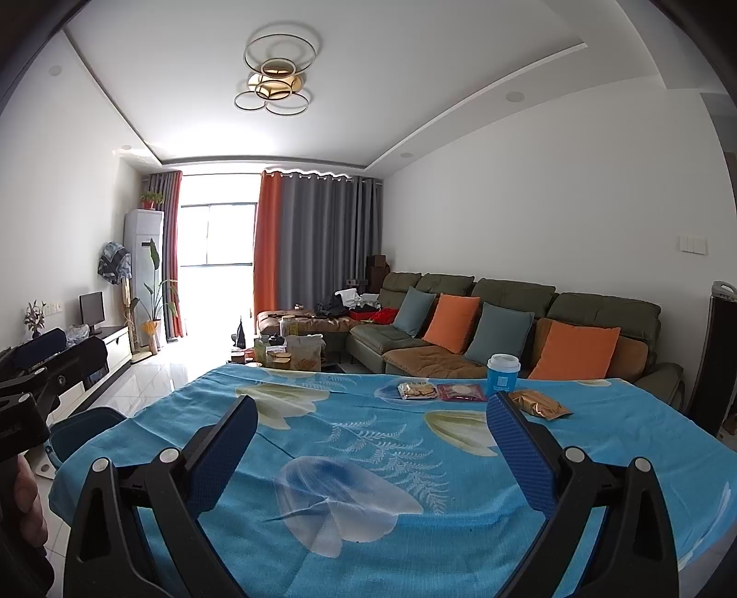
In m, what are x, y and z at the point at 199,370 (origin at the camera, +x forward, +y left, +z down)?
(2.404, 1.699, 0.517)

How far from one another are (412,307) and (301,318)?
3.555ft

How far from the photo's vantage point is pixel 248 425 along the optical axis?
0.310 feet

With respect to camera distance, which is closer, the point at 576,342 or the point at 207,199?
the point at 576,342

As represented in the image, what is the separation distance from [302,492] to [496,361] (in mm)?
372

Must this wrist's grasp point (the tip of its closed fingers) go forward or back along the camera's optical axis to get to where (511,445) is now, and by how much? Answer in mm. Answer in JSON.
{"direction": "back", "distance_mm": 47}

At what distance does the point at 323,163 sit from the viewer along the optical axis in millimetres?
3442

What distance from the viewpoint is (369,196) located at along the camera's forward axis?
4.040 metres

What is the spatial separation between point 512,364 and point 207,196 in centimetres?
430.1

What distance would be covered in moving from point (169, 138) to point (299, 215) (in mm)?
2138

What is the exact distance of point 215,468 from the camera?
0.068m

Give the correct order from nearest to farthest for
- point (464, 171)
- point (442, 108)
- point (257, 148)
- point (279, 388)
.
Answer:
point (279, 388) < point (442, 108) < point (464, 171) < point (257, 148)

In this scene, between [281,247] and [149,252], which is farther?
[281,247]

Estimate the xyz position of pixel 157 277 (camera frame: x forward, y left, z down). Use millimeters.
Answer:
(2769, 2662, -516)

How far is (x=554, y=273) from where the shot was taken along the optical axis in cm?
163.3

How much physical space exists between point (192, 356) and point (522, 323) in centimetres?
321.8

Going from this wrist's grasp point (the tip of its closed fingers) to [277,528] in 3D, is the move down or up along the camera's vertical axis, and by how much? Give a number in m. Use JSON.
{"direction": "down", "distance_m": 0.145}

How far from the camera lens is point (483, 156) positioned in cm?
216.9

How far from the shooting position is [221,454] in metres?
0.073

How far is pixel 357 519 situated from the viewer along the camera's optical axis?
20.8cm

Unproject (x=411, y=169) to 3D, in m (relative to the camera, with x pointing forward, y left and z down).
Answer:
(3.339, -0.538, -1.964)

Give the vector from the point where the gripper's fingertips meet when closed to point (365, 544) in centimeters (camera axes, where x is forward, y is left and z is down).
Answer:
(5.0, 0.5, 15.0)

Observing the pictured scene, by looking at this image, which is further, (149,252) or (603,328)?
(149,252)

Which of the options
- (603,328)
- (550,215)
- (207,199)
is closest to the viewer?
(603,328)

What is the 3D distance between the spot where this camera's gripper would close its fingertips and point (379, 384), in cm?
40.8

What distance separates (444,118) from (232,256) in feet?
10.709

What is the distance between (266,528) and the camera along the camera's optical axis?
0.598 ft
